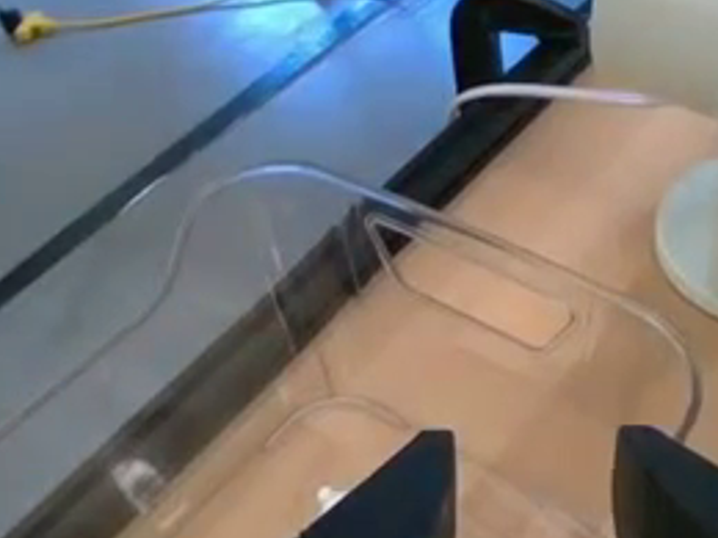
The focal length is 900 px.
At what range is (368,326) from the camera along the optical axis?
1.264 feet

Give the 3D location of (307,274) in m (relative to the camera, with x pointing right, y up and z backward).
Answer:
(-0.022, -0.003, -0.396)

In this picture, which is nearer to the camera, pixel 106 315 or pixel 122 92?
pixel 106 315

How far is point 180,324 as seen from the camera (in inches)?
15.36

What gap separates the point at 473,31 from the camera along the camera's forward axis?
0.514m

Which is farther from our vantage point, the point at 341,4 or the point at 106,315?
the point at 341,4

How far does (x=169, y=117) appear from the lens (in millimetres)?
2115

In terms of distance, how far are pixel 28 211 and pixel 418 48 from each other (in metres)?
0.949

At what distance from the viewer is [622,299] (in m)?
0.368

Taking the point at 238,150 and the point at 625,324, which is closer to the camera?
the point at 625,324

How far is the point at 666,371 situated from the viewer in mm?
341

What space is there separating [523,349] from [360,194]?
11.4 cm

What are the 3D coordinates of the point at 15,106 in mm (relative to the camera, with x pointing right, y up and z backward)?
(-833, 395, -2268)

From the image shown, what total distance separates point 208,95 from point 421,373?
1884 millimetres

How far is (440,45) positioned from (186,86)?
2.017ft

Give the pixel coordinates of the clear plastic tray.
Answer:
(448, 346)

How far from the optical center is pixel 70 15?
256.0 centimetres

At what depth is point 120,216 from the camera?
187.9cm
